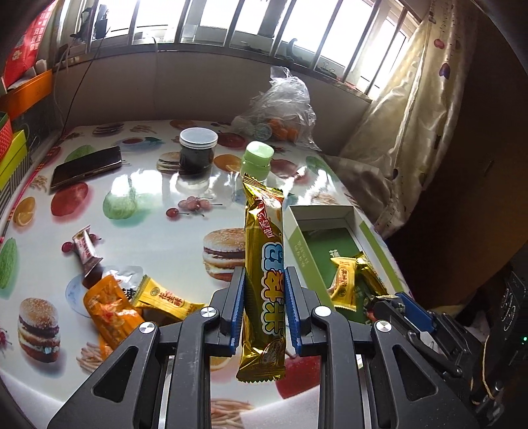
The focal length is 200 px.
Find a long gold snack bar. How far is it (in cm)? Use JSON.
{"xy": [263, 326], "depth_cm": 9.4}
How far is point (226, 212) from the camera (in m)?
0.307
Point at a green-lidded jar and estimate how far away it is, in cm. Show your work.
Position in the image: (257, 157)
Endpoints: (242, 157), (269, 164)
Span in pixels = √((269 - 242)² + (164 - 157)²) = 28 px
Physical span ≈ 4.9 cm
Depth = focal length × physical span / span in pixels = 200 × 4.9 / 28 = 35.0 cm
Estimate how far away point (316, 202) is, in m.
0.390
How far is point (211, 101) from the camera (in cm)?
50.1
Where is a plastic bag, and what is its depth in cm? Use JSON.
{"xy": [281, 114], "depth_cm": 45.5}
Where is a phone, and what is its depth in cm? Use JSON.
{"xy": [105, 160], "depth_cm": 28.8}
